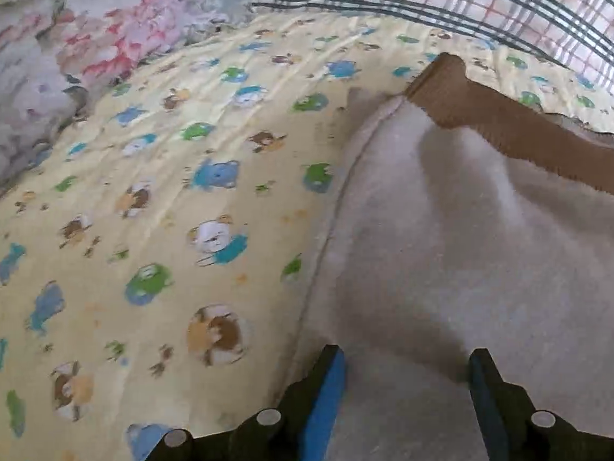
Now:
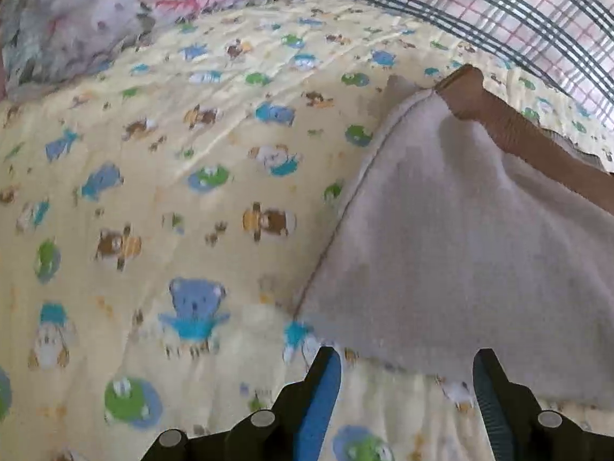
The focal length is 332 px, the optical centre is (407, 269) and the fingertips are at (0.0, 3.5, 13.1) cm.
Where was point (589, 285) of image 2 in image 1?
out of view
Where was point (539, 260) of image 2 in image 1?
[565, 298]
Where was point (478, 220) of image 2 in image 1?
[481, 260]
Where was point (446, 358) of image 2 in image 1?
out of view
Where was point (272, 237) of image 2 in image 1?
[226, 356]
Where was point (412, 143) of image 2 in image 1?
[384, 175]
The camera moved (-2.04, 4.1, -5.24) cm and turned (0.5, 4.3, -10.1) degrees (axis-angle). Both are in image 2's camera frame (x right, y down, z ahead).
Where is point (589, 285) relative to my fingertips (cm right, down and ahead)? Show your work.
In image 1: out of view, so can't triangulate
Estimated depth: about 20.6 cm
Right of the camera: about 12.7 cm
Down from the camera: about 1.1 cm
From the fingertips = (right, down, depth) - fingertips = (12.7, 1.1, 20.6) - (0.0, 3.5, 13.1) = (12.7, -2.4, 7.5) cm
Is that point where the fingertips would close? no
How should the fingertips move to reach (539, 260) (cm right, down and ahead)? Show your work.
In image 1: (565, 298)
Lens distortion: too large to triangulate
Estimated depth: about 20.3 cm
Right of the camera: about 8.6 cm
Down from the camera: about -0.6 cm
From the fingertips = (right, down, depth) - fingertips = (8.6, -0.6, 20.3) - (0.0, 3.5, 13.1) = (8.6, -4.1, 7.2) cm
Is that point where the fingertips would close? no
